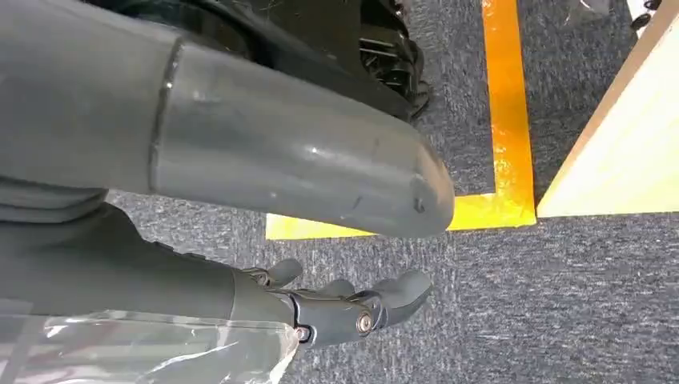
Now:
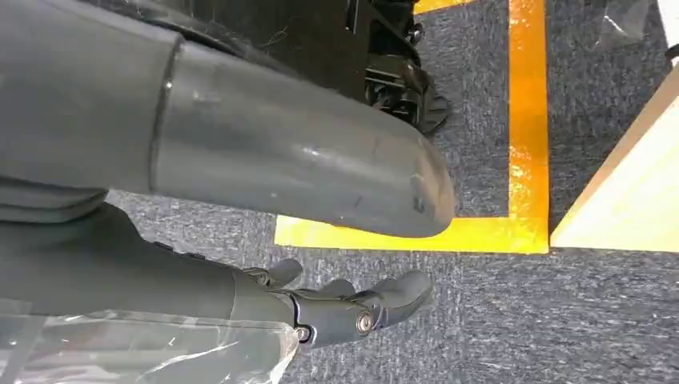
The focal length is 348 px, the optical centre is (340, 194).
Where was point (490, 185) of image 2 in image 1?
[475, 163]
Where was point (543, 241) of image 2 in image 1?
[530, 213]
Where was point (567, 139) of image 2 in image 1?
[545, 114]
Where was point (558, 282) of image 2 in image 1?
[547, 251]
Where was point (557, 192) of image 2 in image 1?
[540, 165]
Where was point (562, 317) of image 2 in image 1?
[553, 284]
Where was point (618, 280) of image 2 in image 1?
[603, 243]
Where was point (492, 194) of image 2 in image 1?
[478, 172]
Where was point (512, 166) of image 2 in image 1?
[496, 143]
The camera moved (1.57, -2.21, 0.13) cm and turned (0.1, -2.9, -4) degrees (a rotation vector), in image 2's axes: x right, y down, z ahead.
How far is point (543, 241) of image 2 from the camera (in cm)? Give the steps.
In image 1: (530, 213)
Lens distortion: small
Without the rotation = (530, 213) rotated by (-0.1, 2.9, 4) degrees = (552, 228)
Disparity in y = 228 - 241 = -13 px
Pixels from centre = 228 - 194 = 34 px
Depth = (focal length × move down - pixels from centre × move ahead) / disparity = (348 × (-2.21) - 34 × 0.13) / (-13) = (-769.08 - 4.42) / (-13) = -773.5 / (-13) = 59.5 cm
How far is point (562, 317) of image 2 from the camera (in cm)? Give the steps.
In image 1: (553, 284)
Lens distortion: small
Without the rotation = (553, 284) rotated by (-0.1, 2.9, 4) degrees = (571, 303)
Disparity in y = 303 - 317 = -14 px
Pixels from centre = 303 - 194 = 109 px
Depth = (focal length × move down - pixels from centre × move ahead) / disparity = (348 × (-2.21) - 109 × 0.13) / (-14) = (-769.08 - 14.17) / (-14) = -783.25 / (-14) = 55.9 cm
